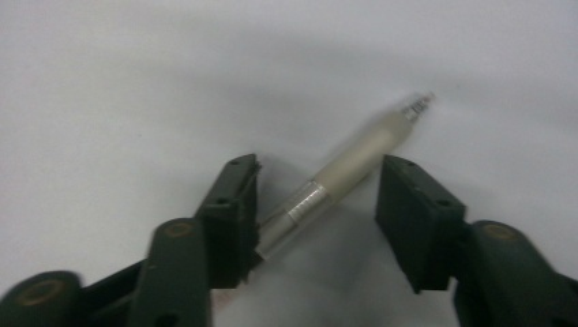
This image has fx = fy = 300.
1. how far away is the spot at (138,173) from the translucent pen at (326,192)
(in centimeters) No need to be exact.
7
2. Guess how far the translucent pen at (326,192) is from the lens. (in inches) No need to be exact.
4
